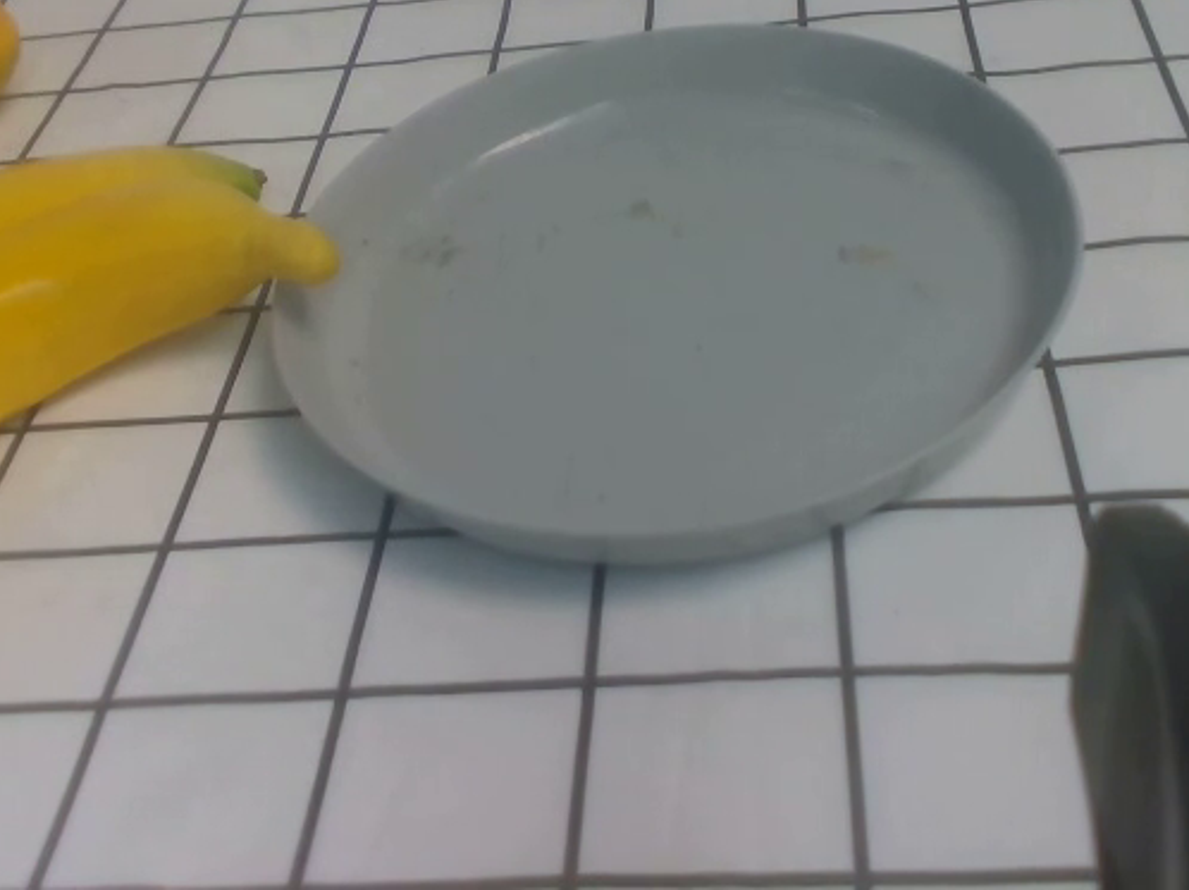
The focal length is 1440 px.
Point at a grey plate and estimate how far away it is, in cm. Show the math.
Location: (676, 280)
Endpoints: (275, 294), (1070, 294)
Size in the image = 1070 − 275 = 795 px
Physical size ≈ 18.7 cm
Distance from the camera = focal length × physical size / size in the image = 1440 × 18.7 / 795 = 33.9 cm
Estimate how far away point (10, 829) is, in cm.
27.4
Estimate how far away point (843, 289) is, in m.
0.345
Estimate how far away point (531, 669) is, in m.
0.282
